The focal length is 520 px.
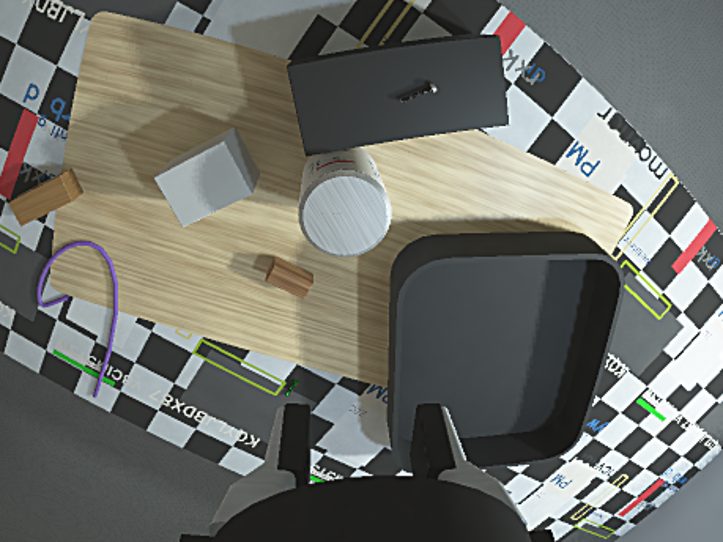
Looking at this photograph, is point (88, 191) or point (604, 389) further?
point (604, 389)

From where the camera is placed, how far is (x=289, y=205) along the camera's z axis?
0.515m

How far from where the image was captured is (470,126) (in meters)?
0.415

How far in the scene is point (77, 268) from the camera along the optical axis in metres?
0.525

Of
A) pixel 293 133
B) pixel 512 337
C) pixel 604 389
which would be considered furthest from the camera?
pixel 604 389

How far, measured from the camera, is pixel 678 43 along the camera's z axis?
108.2 cm

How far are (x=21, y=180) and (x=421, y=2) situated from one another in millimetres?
447

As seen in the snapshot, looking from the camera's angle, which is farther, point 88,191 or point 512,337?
point 512,337

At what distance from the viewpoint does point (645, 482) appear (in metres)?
0.772

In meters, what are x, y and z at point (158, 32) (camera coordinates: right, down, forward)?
(-0.185, -0.225, 0.427)

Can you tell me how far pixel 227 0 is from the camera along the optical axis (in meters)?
0.422

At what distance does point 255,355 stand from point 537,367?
348 millimetres

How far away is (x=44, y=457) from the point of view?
1.544m

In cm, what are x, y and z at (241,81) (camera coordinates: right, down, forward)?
(-10.9, -17.8, 45.6)

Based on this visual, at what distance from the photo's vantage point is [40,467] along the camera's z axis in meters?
1.566

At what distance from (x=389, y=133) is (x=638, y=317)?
0.423 m

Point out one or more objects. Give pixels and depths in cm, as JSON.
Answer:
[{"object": "bolt", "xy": [422, 92], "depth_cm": 39.5}, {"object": "bin", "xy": [501, 341], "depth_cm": 60.3}, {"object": "block", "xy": [289, 278], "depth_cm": 52.4}, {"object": "box", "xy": [388, 76], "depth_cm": 39.2}, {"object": "can", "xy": [344, 202], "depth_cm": 40.3}]

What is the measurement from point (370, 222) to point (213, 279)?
21.8cm
